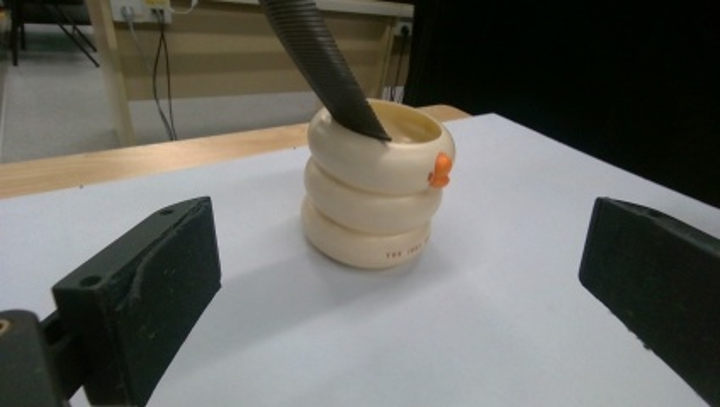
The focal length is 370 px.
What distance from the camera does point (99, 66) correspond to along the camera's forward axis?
2.548 m

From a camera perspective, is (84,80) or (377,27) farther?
(84,80)

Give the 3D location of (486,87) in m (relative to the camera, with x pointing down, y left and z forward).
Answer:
(-0.428, -0.476, 1.359)

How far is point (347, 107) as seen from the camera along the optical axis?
0.693 feet

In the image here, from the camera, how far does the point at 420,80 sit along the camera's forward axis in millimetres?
1521

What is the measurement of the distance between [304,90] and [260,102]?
771mm

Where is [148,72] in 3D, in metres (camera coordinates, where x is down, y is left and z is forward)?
(-0.465, 0.746, 1.299)

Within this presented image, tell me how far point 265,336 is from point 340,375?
0.160 ft

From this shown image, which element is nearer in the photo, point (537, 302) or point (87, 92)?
point (537, 302)

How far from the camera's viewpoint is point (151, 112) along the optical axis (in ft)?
4.798

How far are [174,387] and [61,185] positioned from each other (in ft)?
0.819

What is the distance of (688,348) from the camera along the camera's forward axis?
0.227 feet

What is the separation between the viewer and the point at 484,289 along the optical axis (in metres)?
0.272

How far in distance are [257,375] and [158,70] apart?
141.1cm

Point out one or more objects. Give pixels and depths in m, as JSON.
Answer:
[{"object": "holder", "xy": [374, 185], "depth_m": 0.226}, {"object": "black handle", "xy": [323, 65], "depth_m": 0.191}]

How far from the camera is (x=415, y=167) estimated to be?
8.71 inches

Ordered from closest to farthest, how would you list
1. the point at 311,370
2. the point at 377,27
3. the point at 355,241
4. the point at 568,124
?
the point at 311,370 < the point at 355,241 < the point at 568,124 < the point at 377,27

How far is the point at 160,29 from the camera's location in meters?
1.244
